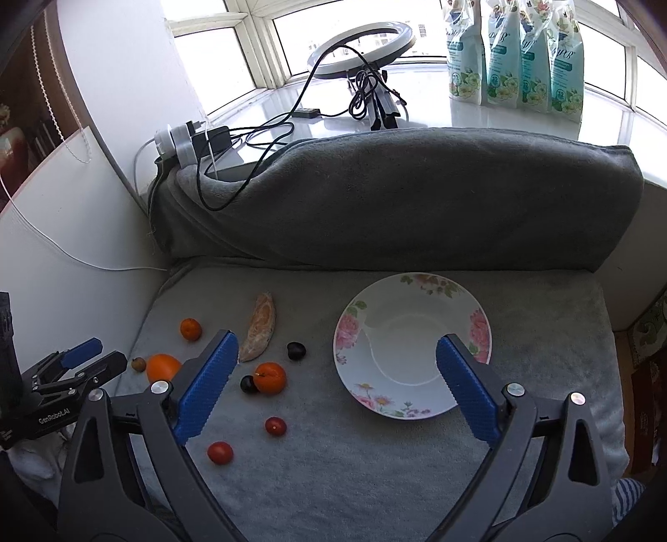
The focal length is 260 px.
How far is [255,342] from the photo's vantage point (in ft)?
1.06

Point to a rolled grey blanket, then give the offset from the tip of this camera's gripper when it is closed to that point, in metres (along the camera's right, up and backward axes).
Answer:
[395, 201], offset (0.066, 0.105, -0.145)

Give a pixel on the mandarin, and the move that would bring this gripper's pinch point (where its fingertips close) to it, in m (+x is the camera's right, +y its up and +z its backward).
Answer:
(271, 378), offset (-0.077, -0.100, -0.147)

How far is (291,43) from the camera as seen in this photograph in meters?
0.76

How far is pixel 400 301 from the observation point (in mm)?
319

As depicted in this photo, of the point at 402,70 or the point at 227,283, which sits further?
the point at 402,70

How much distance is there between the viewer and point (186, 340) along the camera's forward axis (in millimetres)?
376

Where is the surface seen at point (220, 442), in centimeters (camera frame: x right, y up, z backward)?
(-14.1, -22.2, -23.6)

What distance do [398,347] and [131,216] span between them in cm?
55.3

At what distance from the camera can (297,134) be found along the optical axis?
1.054 ft

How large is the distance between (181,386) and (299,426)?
0.786 feet

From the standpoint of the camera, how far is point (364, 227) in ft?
1.02

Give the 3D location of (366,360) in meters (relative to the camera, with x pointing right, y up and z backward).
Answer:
(0.035, -0.113, -0.281)

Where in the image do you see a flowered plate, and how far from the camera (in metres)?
(480,325), 0.254 metres

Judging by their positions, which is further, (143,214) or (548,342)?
(143,214)

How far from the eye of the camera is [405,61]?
0.69m

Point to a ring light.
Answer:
(359, 51)

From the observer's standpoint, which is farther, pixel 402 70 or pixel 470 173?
pixel 402 70

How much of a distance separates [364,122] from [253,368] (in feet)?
1.17

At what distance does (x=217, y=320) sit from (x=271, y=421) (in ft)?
0.68

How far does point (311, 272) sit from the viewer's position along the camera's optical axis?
1.339 ft
